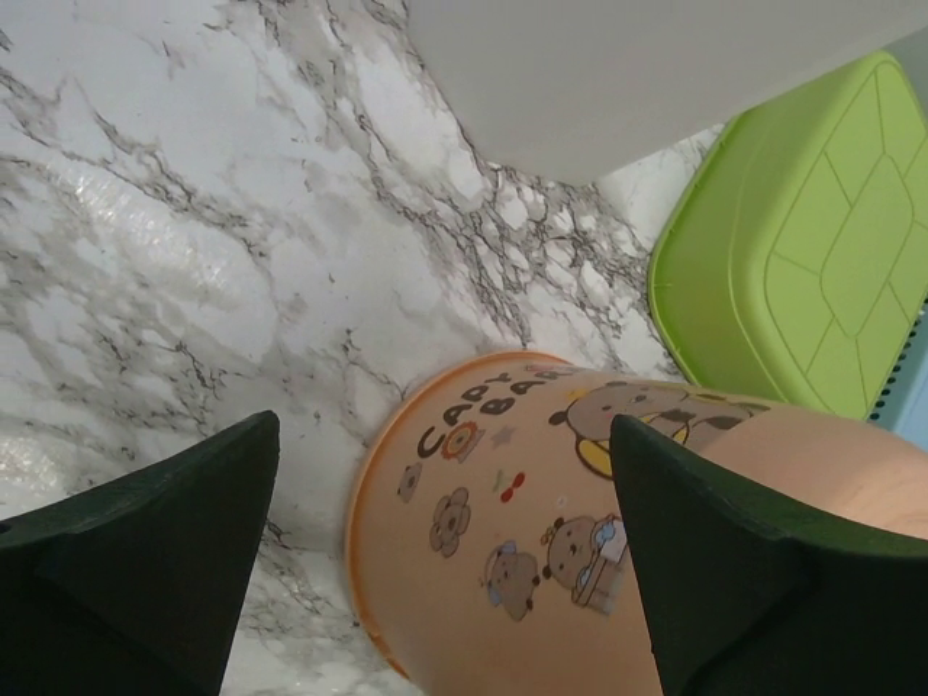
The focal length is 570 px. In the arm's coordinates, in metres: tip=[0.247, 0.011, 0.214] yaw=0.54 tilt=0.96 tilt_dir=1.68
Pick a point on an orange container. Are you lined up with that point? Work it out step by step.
Orange container: at (490, 573)
Where the gripper would land if lowered vertically: (275, 378)
Error right in the image: about 0.057 m
Error up in the image: about -0.075 m
Image right, in the arm's axes = (cos(yaw), sin(yaw)) = (cos(0.54), sin(0.54)) = (0.858, 0.514)
Image up, in the arm's axes = (-sin(yaw), cos(yaw)) = (-0.514, 0.858)
Move = error right * image right + error up * image up = 0.057 * (0.858, 0.514) + (-0.075) * (-0.514, 0.858) = (0.087, -0.035) m
Goal = tip + move = (0.247, 0.011) + (0.087, -0.035) = (0.334, -0.024) m
Length of the move = sqrt(0.087^2 + (-0.035)^2) = 0.094 m
Lined up (within 0.02 m)? 0.094 >= 0.02, so no
